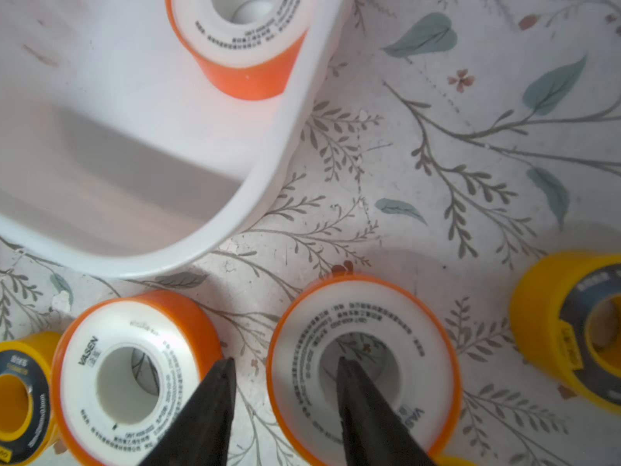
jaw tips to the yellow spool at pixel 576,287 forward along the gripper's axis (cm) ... 1.6
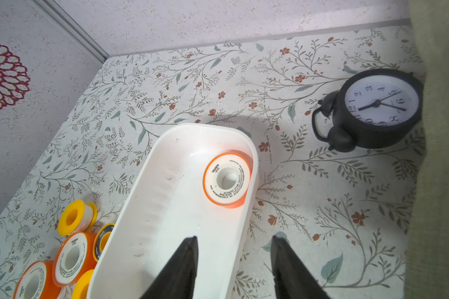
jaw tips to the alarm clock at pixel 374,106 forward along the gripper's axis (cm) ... 15.2
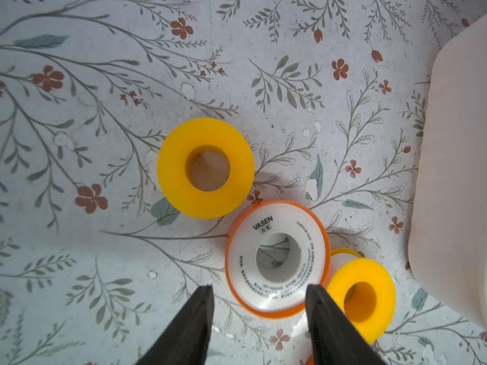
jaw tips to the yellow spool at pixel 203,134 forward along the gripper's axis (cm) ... 6.2
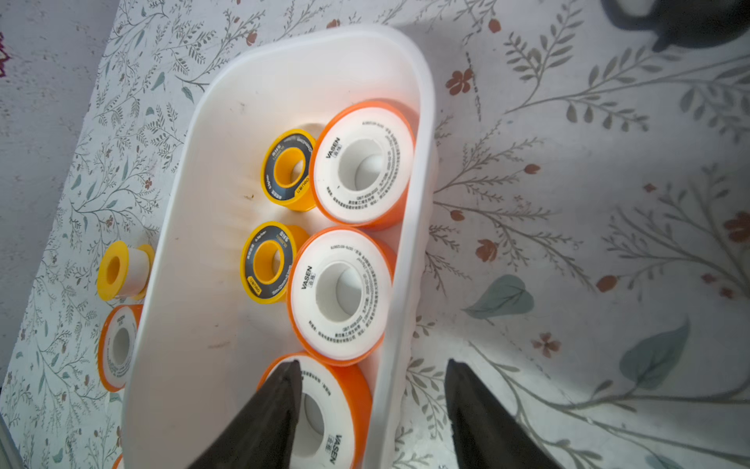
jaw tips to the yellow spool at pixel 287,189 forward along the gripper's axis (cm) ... 12.1
